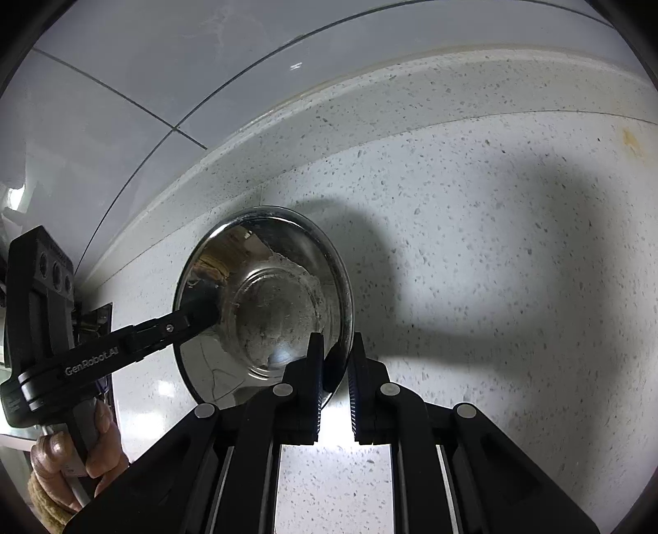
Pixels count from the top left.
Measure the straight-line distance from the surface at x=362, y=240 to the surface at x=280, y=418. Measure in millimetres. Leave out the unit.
99
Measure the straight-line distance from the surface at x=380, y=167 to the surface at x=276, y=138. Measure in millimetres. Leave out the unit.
96
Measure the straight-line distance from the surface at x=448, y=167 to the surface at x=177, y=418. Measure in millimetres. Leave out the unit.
318
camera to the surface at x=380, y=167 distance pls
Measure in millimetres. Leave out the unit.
141
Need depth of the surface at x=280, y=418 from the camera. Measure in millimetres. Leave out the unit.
67
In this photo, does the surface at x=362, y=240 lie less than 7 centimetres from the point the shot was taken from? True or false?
False.
